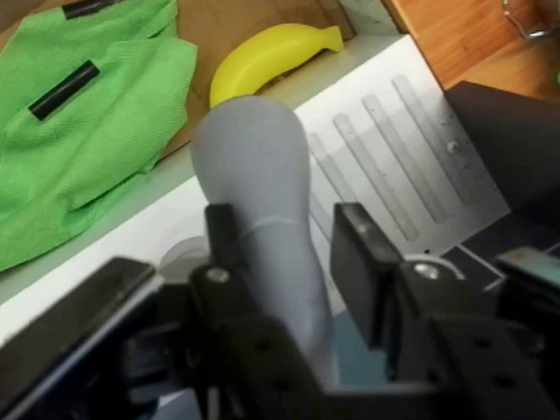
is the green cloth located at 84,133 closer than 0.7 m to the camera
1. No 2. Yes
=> 2
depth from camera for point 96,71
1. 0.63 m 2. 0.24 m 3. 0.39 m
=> 3
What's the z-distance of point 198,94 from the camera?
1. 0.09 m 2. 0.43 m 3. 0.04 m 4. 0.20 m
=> 2
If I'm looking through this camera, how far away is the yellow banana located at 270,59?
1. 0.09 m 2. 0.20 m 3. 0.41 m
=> 3
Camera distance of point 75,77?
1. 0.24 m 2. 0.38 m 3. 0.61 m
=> 2
